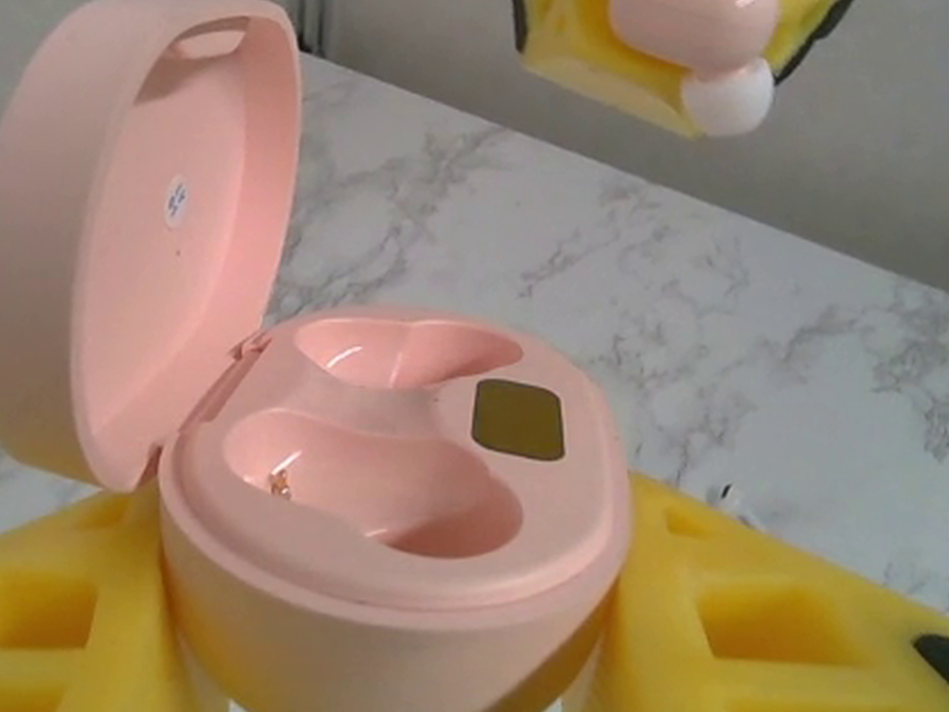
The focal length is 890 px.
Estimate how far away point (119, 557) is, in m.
0.069
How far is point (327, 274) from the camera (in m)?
0.594
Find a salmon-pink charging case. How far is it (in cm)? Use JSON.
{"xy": [393, 487], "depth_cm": 7.6}
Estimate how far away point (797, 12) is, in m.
0.139
